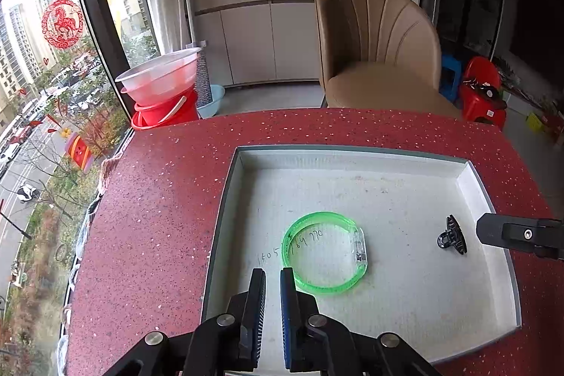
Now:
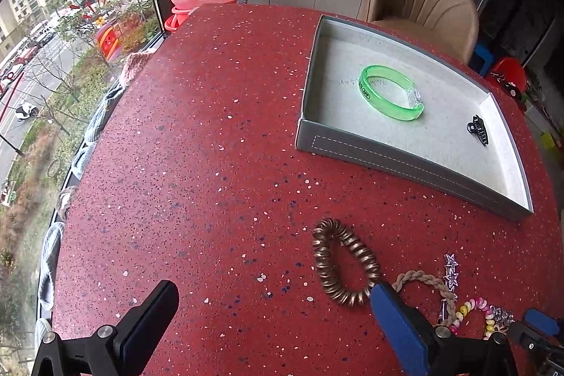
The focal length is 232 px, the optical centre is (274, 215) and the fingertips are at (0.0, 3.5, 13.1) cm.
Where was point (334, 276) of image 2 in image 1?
out of view
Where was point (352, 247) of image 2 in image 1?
out of view
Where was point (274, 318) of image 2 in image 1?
out of view
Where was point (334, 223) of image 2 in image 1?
out of view
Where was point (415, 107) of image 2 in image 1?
[355, 271]
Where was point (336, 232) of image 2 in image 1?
out of view
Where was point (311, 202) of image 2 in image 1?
out of view
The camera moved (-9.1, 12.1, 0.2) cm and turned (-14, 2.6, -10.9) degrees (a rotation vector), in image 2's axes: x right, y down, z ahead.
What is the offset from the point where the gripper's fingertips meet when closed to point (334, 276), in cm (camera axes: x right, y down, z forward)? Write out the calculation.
Same point in image 1: out of view, so can't triangulate
Estimated depth ≈ 13.6 cm
Right of the camera ≈ 3.7 cm
Down from the camera ≈ 3.7 cm
From the fingertips = (right, down, depth) − fingertips = (3.7, 3.7, 13.6) − (0.0, 3.5, 13.1) = (3.7, 0.2, 0.5) cm
Between the fingers? maybe
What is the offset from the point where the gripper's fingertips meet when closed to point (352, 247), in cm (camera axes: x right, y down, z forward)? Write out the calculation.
Same point in image 1: out of view, so can't triangulate
Estimated depth ≈ 14.5 cm
Right of the camera ≈ 5.1 cm
Down from the camera ≈ 2.1 cm
From the fingertips = (right, down, depth) − fingertips = (5.1, 2.1, 14.5) − (0.0, 3.5, 13.1) = (5.1, -1.4, 1.4) cm
Between the fingers? no
